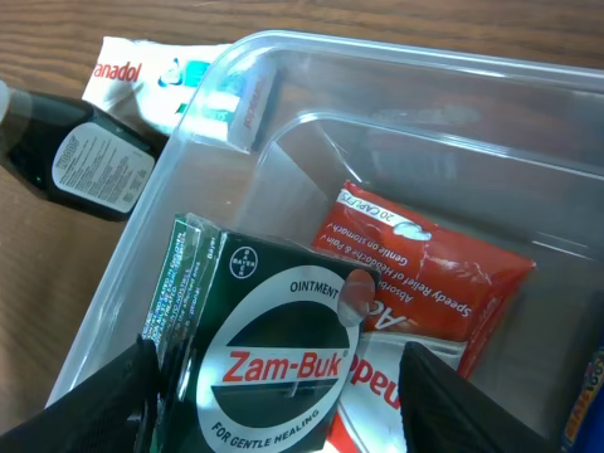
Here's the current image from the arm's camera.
Which is nearer to us in this shot, the spot at pixel (598, 345) or the spot at pixel (159, 112)? -> The spot at pixel (598, 345).
Which has the larger distance to the camera, the spot at pixel (400, 130) or the spot at pixel (424, 37)? -> The spot at pixel (424, 37).
I want the one farther from the camera, the spot at pixel (276, 230) or the spot at pixel (535, 131). -> The spot at pixel (276, 230).
In this picture, how far from the camera is the spot at pixel (252, 288)? In centimeters, please. Round it. Don't use digits. -> Nine centimetres.
Checking: how far is the spot at pixel (535, 131) from the spot at pixel (424, 37)? In centimeters, please. Round it. Don't use digits. -> Thirteen centimetres.
